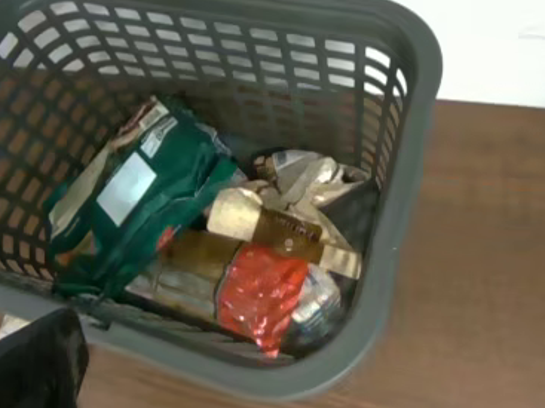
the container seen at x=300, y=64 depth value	46.3 cm.
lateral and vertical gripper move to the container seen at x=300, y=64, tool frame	Left: 2.5 cm, down: 4.0 cm.
